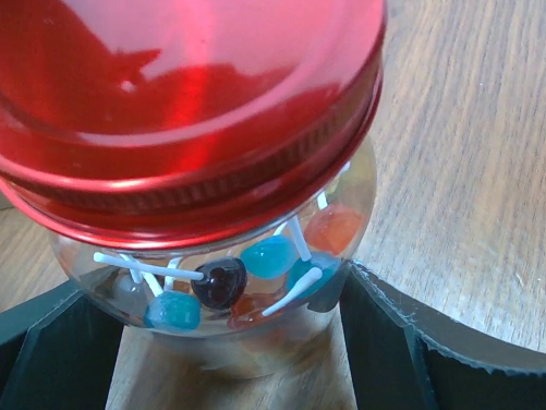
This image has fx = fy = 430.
In terms of distance to the camera, between point (128, 49) and point (473, 309) the larger belongs to point (473, 309).
Of point (417, 216) and point (215, 276), the shallower in depth is point (215, 276).
The picture puts point (36, 334) at a depth of 8.1 centimeters.
Point (298, 279) is at a depth of 8.2 centimeters.
Measured from the camera, point (441, 120) is 21.0 centimeters away.
